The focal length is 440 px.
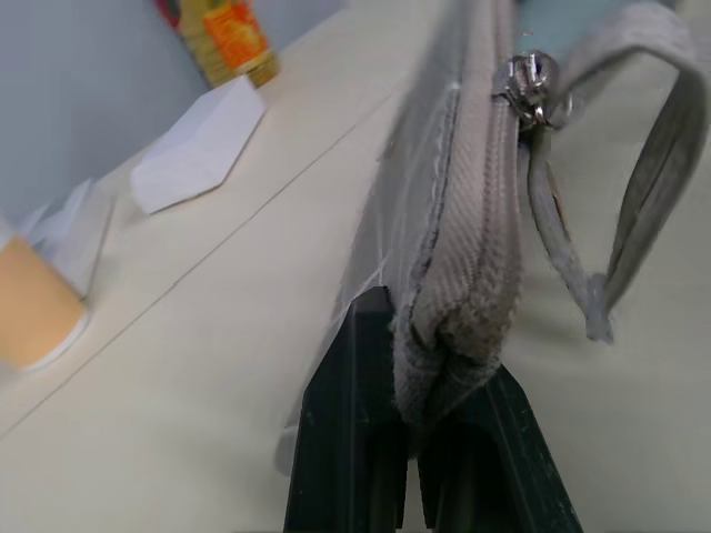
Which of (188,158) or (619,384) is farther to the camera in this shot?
(188,158)

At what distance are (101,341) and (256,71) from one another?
16.49 inches

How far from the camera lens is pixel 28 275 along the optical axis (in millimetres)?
265

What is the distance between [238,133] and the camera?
41.2 cm

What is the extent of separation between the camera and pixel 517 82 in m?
0.067

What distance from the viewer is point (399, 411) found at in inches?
2.42

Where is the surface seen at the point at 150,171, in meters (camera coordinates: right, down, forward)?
(-0.170, -0.080, 0.366)

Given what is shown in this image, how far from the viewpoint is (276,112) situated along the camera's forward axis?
0.462m

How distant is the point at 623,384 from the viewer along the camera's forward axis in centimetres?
11.5

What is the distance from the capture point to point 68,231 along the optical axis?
35.2cm

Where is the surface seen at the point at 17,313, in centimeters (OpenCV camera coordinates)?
(-20.2, 2.8, 26.2)

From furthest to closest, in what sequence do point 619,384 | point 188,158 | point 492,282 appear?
1. point 188,158
2. point 619,384
3. point 492,282

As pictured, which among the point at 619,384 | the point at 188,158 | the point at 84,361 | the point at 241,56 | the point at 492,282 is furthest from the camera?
the point at 241,56

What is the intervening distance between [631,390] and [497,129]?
0.088 meters

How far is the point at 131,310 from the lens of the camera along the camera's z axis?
281 mm

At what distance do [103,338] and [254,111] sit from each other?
0.280 metres

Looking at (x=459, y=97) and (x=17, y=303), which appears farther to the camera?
(x=17, y=303)

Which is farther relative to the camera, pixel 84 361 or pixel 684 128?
pixel 84 361

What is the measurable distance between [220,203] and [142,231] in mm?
82

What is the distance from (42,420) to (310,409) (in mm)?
239

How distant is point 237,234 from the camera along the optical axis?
0.293m

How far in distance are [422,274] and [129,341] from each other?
0.795 feet

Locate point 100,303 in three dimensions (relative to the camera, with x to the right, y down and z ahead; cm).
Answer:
(-17.7, 2.6, 30.6)
